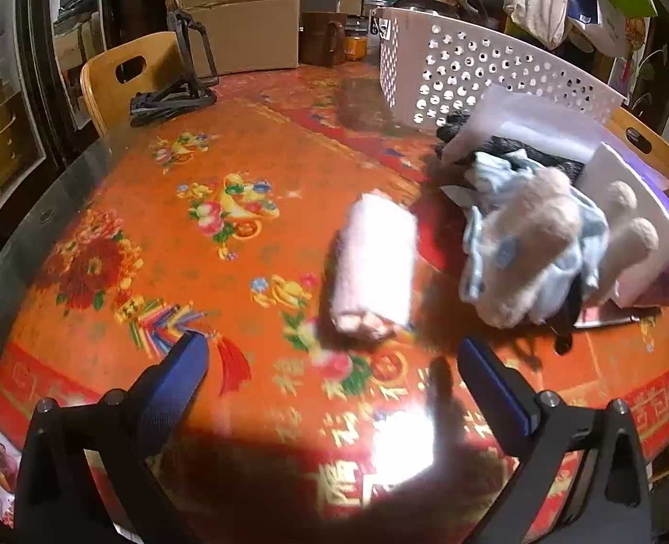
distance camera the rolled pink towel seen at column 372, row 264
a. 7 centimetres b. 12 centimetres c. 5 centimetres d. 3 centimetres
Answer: b. 12 centimetres
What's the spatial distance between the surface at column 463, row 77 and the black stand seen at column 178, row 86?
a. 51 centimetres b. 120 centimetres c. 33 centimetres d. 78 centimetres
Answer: c. 33 centimetres
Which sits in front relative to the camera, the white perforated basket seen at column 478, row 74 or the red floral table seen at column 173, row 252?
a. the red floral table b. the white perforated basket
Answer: a. the red floral table
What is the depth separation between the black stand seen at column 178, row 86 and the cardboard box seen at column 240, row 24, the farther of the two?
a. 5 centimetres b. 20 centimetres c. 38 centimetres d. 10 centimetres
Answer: a. 5 centimetres
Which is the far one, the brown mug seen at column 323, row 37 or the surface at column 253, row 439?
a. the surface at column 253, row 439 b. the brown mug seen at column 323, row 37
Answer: b. the brown mug seen at column 323, row 37
